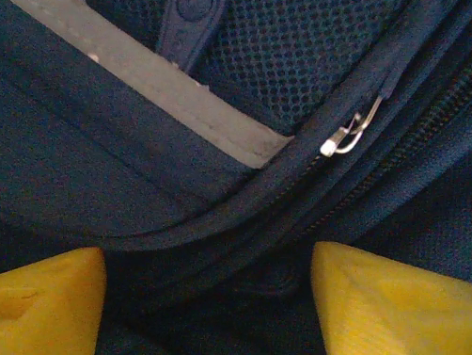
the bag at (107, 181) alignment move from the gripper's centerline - Left by 2.7 centimeters, up by 1.6 centimeters.
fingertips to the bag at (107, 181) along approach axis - 1.4 centimeters.
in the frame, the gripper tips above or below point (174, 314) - Above.
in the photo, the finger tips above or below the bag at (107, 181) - Below.
